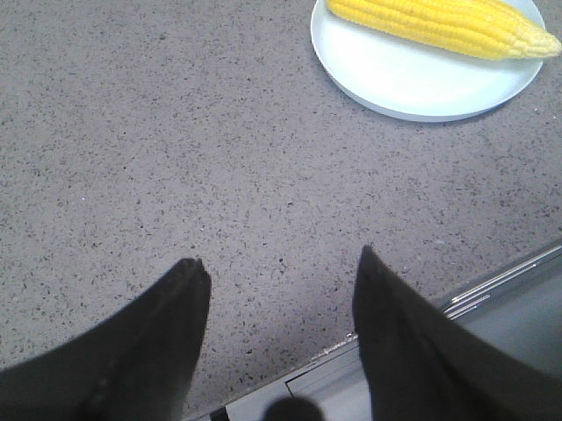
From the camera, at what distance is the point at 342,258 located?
0.279 meters

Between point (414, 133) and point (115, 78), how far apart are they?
248mm

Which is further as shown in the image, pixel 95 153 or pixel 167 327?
pixel 95 153

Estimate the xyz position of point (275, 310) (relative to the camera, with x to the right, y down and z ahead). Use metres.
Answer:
(-0.004, 0.073, 0.266)

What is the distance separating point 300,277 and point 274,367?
5.5 cm

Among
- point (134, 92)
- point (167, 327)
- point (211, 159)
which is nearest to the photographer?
point (167, 327)

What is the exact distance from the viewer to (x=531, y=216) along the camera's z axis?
0.285 metres

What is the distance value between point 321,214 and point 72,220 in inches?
6.86

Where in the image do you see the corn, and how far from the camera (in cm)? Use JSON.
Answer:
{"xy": [444, 24], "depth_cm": 32.2}

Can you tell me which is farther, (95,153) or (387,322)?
(95,153)

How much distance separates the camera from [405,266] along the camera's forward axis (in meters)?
0.274

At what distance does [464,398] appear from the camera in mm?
67

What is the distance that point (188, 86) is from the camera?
355mm

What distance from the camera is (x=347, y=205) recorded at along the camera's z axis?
0.971 ft

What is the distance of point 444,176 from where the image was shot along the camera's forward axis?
11.89 inches

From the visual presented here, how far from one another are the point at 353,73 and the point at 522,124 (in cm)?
13.0

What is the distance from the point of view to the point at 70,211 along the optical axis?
307 millimetres

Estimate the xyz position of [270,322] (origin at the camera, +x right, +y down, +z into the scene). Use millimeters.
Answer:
(-7, 80, 263)
